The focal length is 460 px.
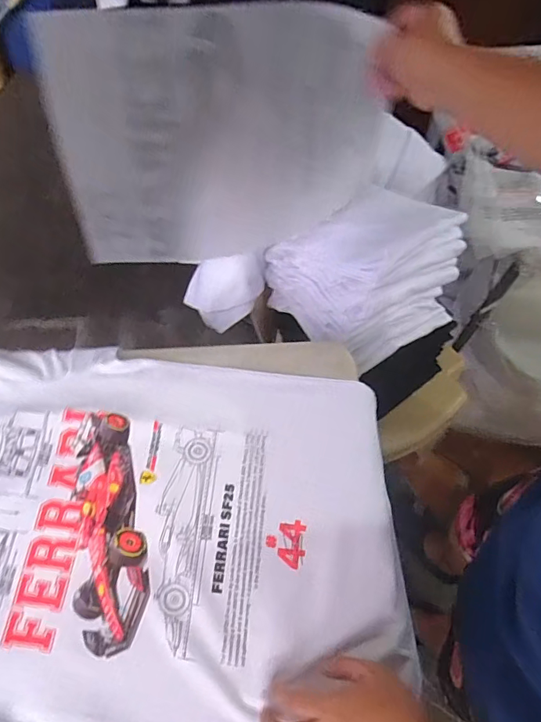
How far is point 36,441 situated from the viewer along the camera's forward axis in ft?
1.90

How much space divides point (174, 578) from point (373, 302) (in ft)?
1.60

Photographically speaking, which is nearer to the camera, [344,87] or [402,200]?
[344,87]

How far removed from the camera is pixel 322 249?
788 mm

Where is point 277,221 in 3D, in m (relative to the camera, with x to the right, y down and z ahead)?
(0.009, -0.207, 0.712)

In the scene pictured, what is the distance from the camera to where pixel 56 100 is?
563 mm

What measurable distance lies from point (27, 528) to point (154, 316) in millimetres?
1269

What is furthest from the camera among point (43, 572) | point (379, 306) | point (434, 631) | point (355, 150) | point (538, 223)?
point (434, 631)

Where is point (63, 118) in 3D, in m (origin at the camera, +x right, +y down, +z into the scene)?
(-0.255, -0.294, 0.575)

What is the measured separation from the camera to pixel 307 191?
0.69 m

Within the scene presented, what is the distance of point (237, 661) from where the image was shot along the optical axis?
467mm

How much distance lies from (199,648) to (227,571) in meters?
0.09

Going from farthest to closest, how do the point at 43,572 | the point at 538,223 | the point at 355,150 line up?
the point at 538,223 → the point at 355,150 → the point at 43,572

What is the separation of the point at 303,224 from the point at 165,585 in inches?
21.51

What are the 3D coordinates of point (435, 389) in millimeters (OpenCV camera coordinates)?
(358, 67, 1021)

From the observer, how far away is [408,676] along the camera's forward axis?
0.46 meters

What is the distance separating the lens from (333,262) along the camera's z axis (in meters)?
0.77

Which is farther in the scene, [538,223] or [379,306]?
[538,223]

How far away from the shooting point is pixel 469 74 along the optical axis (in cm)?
48.2

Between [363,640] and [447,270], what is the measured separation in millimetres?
559

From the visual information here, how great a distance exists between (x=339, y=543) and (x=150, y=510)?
233 mm

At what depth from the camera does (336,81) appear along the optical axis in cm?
59.2

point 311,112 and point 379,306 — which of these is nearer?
point 311,112
